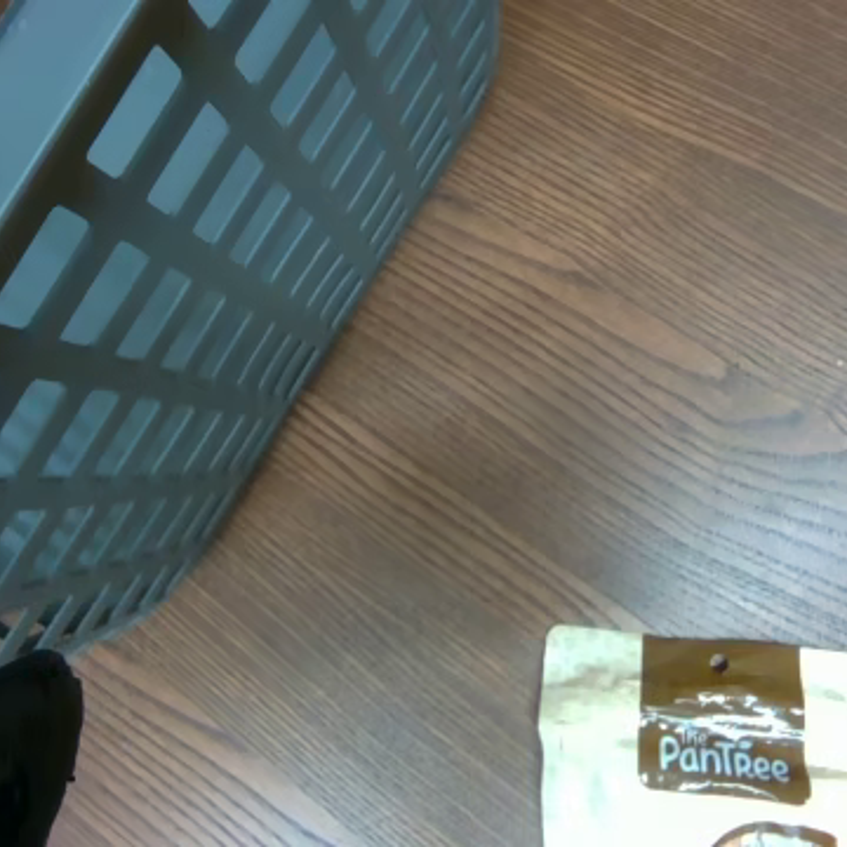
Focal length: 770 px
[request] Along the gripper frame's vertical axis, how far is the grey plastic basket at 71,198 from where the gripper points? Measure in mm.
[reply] Shift 48mm up.
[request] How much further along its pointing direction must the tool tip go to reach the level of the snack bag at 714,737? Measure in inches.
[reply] 6.8in in the pointing direction.
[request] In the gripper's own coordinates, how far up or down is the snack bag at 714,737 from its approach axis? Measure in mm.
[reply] It's 203mm down in the gripper's frame.
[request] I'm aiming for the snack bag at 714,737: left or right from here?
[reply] Should be right.
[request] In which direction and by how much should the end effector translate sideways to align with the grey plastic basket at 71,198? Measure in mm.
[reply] Something like 76mm to the left.
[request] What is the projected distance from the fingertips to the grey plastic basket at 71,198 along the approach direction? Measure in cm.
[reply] Close to 7.7cm.
